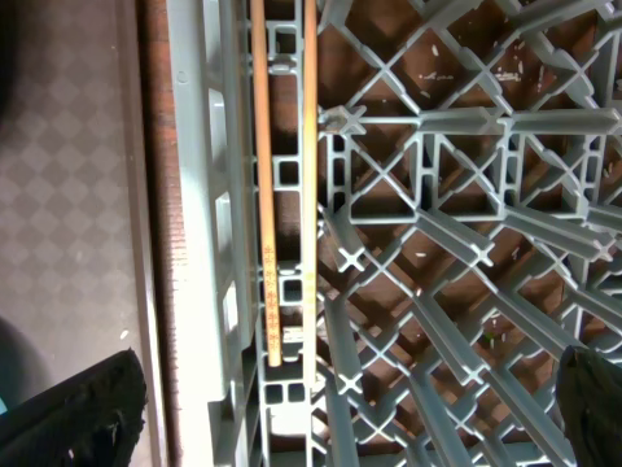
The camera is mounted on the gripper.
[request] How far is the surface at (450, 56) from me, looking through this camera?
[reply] 22.7 centimetres
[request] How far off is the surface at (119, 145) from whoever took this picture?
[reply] 23.6 centimetres
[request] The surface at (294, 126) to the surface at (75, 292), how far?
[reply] 15.9 centimetres
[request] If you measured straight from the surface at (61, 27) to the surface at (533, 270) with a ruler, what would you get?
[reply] 29.3 centimetres
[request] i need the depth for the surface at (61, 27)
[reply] 22.2 centimetres
